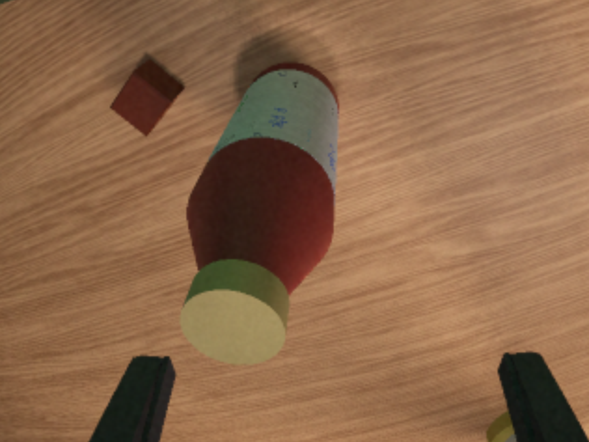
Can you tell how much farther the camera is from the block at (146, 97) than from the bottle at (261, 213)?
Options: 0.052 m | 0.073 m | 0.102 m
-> 0.102 m
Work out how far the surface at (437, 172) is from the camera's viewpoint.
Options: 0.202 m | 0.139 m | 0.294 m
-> 0.294 m
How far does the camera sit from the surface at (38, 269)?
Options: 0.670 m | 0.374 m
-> 0.374 m
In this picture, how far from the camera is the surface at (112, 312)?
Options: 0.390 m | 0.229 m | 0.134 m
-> 0.390 m
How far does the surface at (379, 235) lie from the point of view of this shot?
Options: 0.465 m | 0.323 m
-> 0.323 m
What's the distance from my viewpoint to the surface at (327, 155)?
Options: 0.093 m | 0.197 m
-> 0.197 m
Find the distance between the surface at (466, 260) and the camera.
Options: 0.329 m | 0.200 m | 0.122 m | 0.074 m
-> 0.329 m
